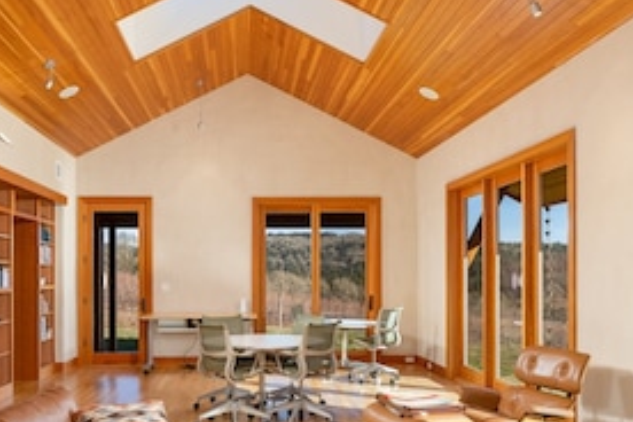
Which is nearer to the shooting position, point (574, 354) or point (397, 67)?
point (574, 354)

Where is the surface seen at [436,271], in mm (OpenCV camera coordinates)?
(1537, 849, 8253)

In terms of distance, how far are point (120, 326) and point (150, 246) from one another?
126 centimetres

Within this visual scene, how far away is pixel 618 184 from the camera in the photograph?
14.9 feet

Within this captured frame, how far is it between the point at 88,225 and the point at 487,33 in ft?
19.5

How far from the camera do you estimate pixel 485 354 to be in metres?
6.85

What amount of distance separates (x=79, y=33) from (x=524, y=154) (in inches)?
162

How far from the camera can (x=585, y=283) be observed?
4.85 m

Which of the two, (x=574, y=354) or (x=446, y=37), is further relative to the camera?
(x=446, y=37)

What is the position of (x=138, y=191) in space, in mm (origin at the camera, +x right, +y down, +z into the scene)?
(-2599, -247, 8635)

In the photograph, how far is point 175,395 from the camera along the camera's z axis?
6.34 m

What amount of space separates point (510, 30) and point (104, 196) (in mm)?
5894

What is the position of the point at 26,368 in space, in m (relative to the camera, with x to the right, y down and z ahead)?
(-3.55, 1.93, 6.98)

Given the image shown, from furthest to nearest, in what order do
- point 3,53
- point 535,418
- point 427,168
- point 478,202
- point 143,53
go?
point 427,168, point 478,202, point 143,53, point 3,53, point 535,418

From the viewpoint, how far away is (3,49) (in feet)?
16.4

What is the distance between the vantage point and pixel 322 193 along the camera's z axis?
8.94 metres

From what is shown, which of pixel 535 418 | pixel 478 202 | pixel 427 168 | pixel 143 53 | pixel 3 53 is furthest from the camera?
pixel 427 168

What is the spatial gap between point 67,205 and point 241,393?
403cm

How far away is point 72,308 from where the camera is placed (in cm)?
819

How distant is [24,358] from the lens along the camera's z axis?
697 centimetres

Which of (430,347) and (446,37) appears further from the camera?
(430,347)

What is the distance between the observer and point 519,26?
4863 millimetres

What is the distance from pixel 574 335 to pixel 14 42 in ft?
16.6
